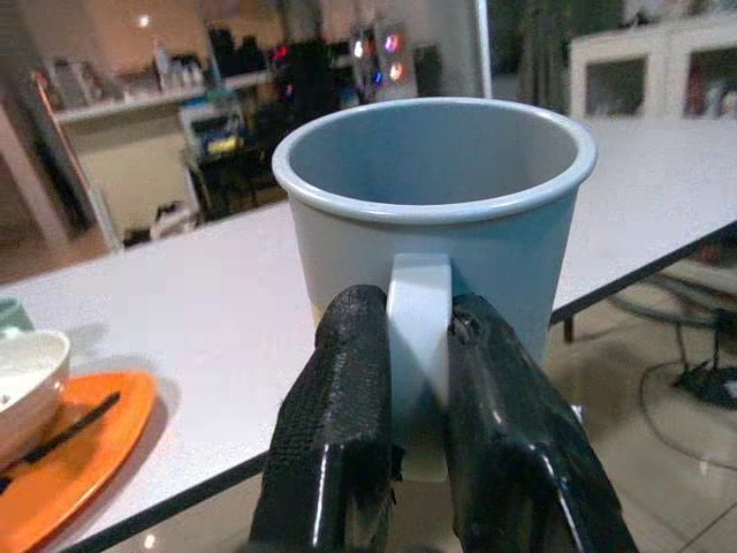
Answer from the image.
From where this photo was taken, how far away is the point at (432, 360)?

That's 0.079 metres.

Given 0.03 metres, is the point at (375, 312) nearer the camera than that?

no

